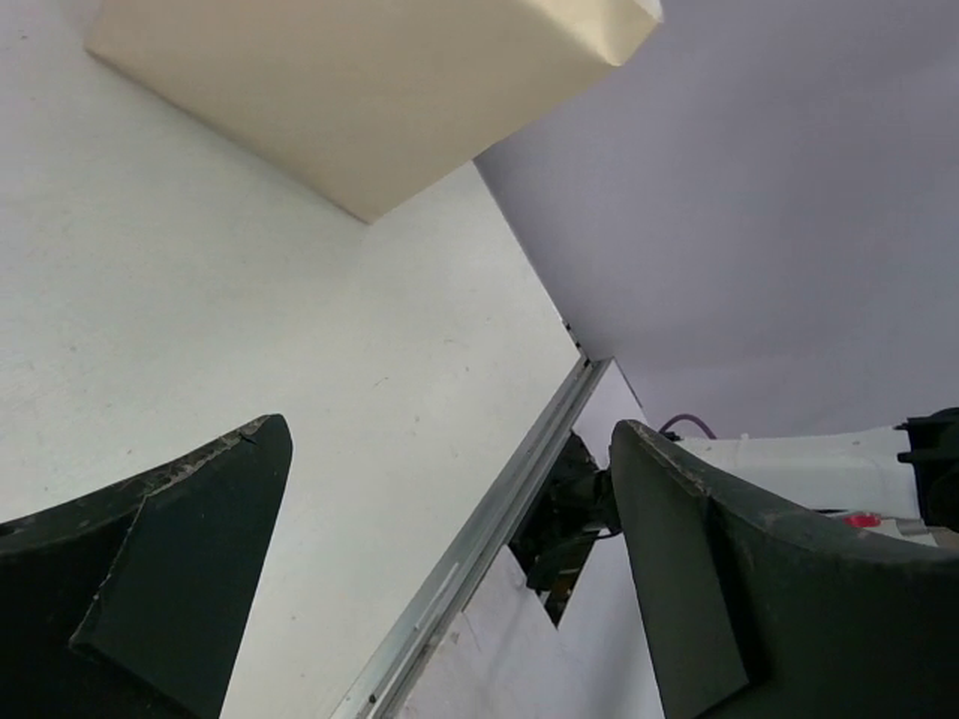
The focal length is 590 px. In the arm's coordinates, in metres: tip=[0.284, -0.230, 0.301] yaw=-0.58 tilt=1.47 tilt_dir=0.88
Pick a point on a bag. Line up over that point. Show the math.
Bag: at (367, 96)
Going straight down, the gripper lands at: (76, 573)
Error right in the picture ≈ 0.049 m
Error up in the picture ≈ 0.328 m
Picture right, in the arm's axes = (cos(yaw), sin(yaw)) = (cos(-0.58), sin(-0.58)) = (0.836, -0.548)
Picture up, in the arm's axes = (-sin(yaw), cos(yaw)) = (0.548, 0.836)
Move = error right · picture right + error up · picture up = 0.049 · (0.836, -0.548) + 0.328 · (0.548, 0.836) = (0.221, 0.247) m
Goal = tip + move = (0.284, -0.230) + (0.221, 0.247) = (0.505, 0.017) m
Length of the move = √(0.221² + 0.247²) = 0.331 m
Already lined up (within 0.02 m)? 0.331 ≥ 0.02, so no
